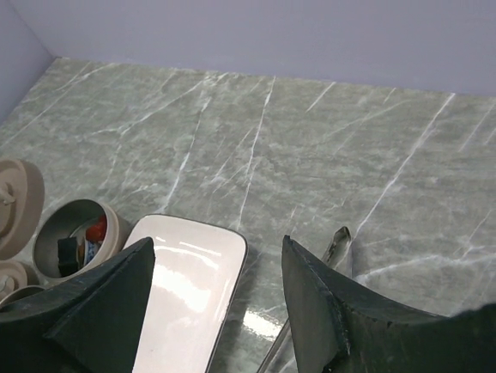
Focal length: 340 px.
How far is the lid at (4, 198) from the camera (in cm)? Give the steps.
Real span ~ 11.3 cm
Edge pixels: (3, 160), (6, 259)
Span in the image = sqrt((6 - 3)**2 + (259 - 160)**2) = 99 px
Distance = focal length * real span / span in the image = 340 * 11.3 / 99 = 38.8 cm
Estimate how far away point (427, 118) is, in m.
0.412
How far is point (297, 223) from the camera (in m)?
0.396
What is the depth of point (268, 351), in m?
0.339
